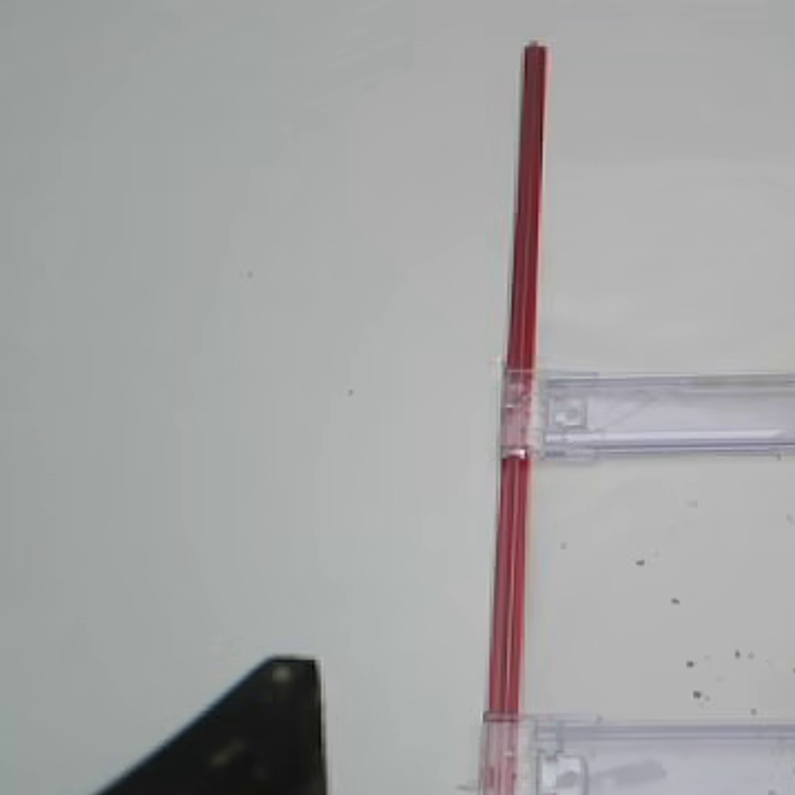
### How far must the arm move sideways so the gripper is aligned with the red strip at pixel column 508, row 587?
Left by 0.6in.

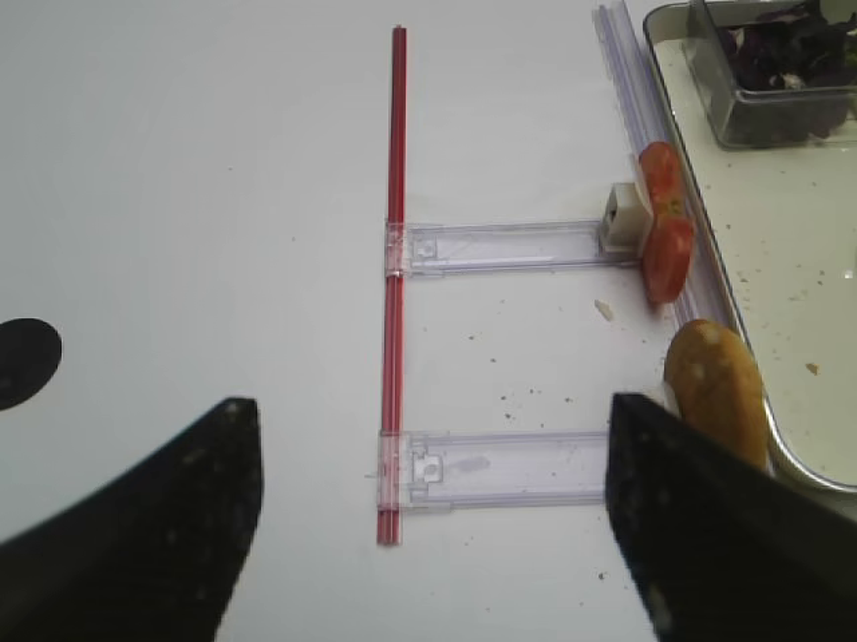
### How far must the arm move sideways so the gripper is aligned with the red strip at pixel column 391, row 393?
Left by 0.8in.

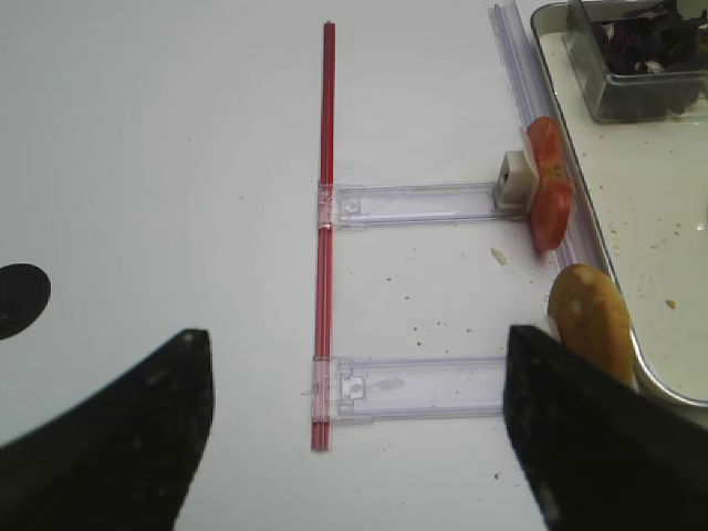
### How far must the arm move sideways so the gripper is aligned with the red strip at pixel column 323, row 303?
Left by 0.8in.

